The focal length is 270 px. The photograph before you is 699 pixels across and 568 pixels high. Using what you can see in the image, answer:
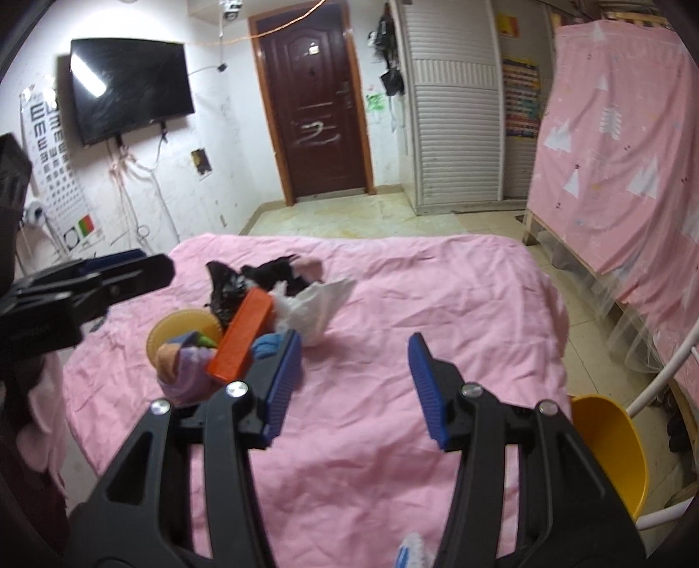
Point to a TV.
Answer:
[131,88]

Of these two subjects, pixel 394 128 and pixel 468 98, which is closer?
pixel 468 98

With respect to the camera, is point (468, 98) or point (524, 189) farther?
point (524, 189)

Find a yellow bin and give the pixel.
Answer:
(612, 455)

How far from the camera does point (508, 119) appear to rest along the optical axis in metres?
1.587

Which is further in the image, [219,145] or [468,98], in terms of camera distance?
[219,145]

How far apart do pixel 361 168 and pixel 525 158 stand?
1.531 meters

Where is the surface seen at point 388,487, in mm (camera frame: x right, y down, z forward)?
(20, 125, 121)

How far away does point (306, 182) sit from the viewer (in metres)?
2.550

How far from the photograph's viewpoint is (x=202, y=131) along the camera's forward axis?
5.005ft

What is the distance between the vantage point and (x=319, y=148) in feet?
7.711

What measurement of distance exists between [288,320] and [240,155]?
98.71 inches

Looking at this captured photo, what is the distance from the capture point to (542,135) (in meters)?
1.140

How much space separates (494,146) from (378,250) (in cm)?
199.2

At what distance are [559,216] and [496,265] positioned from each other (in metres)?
1.352

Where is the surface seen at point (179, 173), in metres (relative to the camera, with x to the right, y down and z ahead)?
(-1.065, -0.624, 1.306)

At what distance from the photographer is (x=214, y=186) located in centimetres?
173.3

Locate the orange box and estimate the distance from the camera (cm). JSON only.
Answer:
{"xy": [240, 337], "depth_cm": 20.5}

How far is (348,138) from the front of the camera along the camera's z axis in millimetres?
2289

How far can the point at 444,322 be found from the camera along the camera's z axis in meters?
0.217
